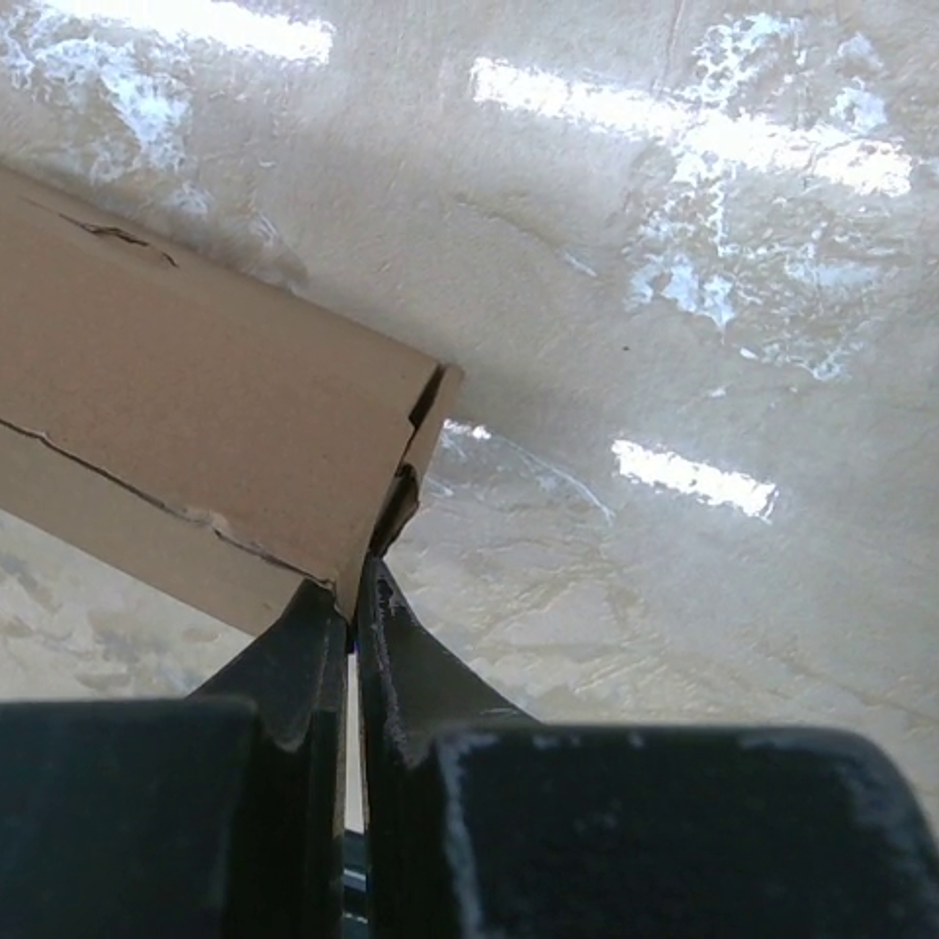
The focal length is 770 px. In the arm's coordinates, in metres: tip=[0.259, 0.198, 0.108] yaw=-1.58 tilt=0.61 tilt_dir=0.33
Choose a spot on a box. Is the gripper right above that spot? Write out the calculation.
Box: at (190, 421)
Where the gripper would land: (426, 446)
Error right in the image ~ -0.032 m
Error up in the image ~ 0.029 m
Image right, in the arm's axes = (cos(yaw), sin(yaw)) = (cos(-1.58), sin(-1.58)) = (-0.009, -1.000)
Image up, in the arm's axes = (-sin(yaw), cos(yaw)) = (1.000, -0.009)
Move = error right * image right + error up * image up = -0.032 * (-0.009, -1.000) + 0.029 * (1.000, -0.009) = (0.029, 0.032) m
Target = tip + move = (0.259, 0.198) + (0.029, 0.032) = (0.288, 0.230) m
Length of the move = sqrt(0.029**2 + 0.032**2) = 0.043 m
Lined up (within 0.02 m)? 0.043 >= 0.02, so no
